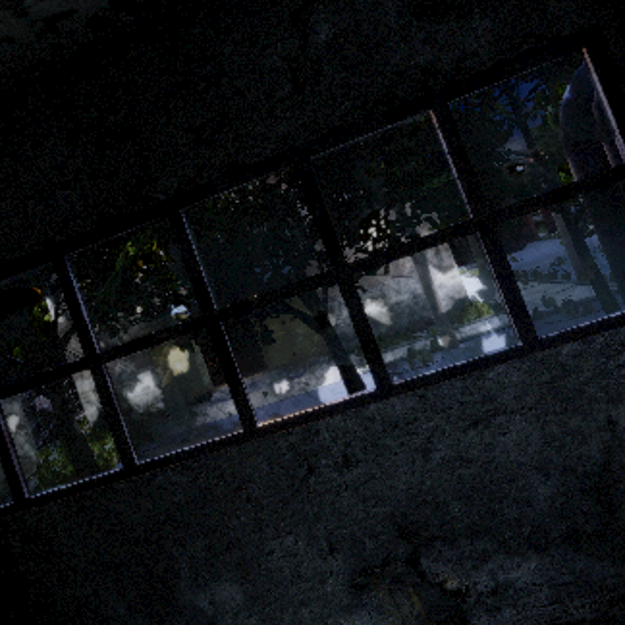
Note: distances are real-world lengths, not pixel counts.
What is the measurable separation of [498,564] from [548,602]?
1.66 ft

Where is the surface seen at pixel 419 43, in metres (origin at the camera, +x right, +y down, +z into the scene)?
(0.91, -2.42, 5.70)

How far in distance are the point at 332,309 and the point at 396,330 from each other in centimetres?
291

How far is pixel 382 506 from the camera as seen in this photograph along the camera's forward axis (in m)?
6.01

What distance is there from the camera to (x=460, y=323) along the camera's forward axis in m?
26.2

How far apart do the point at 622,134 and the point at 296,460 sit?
4023 mm

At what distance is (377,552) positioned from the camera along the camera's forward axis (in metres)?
6.04

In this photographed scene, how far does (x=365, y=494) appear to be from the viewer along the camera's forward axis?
601 cm

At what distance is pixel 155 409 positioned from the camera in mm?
29130

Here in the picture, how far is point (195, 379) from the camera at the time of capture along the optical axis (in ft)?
92.7

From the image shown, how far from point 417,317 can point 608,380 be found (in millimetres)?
22784

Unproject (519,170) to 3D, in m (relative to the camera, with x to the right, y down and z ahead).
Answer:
(3.63, -2.61, 12.06)

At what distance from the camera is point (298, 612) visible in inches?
240

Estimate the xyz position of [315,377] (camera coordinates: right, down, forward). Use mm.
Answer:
(-102, 2601, 25699)

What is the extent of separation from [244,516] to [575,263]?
80.3 feet

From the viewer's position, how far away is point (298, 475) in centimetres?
601

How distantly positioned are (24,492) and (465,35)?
6.16 meters

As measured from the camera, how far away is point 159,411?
29.1 meters
